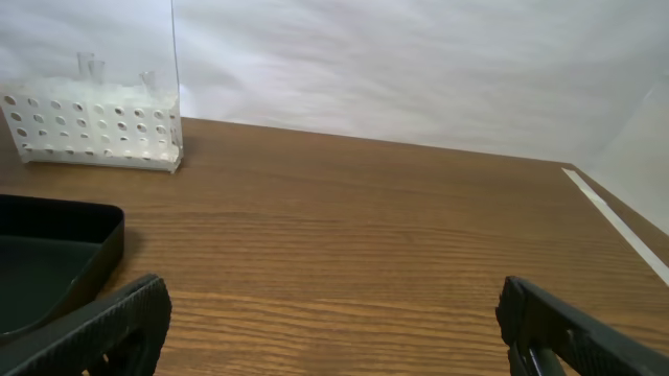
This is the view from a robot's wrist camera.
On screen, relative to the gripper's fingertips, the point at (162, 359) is lower.
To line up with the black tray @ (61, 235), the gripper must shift left.
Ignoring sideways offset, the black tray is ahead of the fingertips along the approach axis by 19 cm.
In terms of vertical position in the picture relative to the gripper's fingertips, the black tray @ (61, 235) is further up.
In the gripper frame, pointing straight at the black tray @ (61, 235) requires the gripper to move down.
